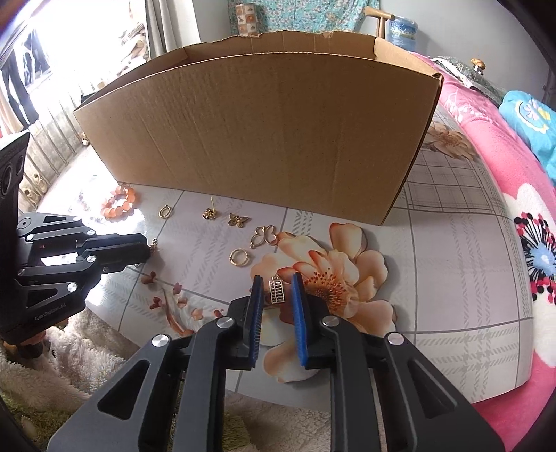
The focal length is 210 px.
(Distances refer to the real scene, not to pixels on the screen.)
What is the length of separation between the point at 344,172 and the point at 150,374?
0.431 ft

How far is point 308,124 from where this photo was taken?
0.315 ft

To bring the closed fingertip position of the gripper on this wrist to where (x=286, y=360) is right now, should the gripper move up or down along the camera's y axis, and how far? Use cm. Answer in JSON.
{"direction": "down", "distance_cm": 3.8}

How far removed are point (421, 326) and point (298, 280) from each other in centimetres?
8.6

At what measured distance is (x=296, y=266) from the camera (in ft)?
0.451

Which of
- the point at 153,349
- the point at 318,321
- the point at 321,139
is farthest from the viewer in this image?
the point at 321,139

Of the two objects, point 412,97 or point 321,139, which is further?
point 321,139

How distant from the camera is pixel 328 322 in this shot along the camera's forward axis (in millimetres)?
77

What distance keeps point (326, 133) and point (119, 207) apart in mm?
206

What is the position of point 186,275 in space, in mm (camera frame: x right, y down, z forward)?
(-63, 32, 140)

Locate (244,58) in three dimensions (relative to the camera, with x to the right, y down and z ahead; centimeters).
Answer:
(-1.4, -7.5, 7.1)

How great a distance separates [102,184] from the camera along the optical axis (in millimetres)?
214

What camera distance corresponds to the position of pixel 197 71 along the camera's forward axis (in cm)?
8.0

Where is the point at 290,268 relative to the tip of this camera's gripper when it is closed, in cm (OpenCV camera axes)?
(0.8, -1.1, 0.8)

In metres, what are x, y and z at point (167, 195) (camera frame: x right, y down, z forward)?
(-0.105, -0.033, 0.187)

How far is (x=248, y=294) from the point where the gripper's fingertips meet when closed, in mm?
18

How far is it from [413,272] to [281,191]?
110 mm

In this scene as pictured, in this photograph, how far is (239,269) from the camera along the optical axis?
14.0 cm

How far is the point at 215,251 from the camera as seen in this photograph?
149 millimetres

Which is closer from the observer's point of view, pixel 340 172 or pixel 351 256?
pixel 340 172

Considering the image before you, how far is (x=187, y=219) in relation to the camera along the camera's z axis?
6.61 inches

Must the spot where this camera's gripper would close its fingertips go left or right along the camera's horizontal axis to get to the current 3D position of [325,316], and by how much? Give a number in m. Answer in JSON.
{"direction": "right", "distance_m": 0.020}

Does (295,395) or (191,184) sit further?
(191,184)

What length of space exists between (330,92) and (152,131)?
123 mm

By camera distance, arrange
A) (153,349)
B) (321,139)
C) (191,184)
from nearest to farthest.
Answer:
(153,349)
(321,139)
(191,184)

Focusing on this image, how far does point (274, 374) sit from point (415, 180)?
0.197 meters

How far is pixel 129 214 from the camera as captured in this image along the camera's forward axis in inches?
7.06
